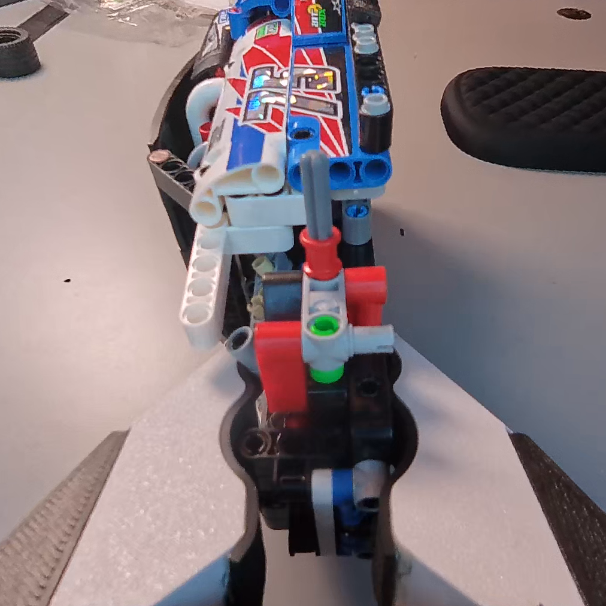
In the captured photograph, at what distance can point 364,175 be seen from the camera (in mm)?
113

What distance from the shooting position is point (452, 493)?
76 mm

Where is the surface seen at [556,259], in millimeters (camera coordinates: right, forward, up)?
(145, 276, 22)

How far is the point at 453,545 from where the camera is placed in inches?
2.60

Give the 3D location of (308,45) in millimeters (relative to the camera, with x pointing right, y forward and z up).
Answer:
(3, 155, 72)

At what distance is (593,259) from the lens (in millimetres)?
276

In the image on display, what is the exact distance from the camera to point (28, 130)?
1.230 ft

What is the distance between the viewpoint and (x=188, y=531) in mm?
70

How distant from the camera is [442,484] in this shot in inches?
3.05

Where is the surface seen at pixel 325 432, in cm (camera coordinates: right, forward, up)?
(0.5, 9.5, -2.7)

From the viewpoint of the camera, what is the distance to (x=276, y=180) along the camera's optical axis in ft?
0.38

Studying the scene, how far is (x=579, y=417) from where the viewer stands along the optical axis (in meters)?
0.20
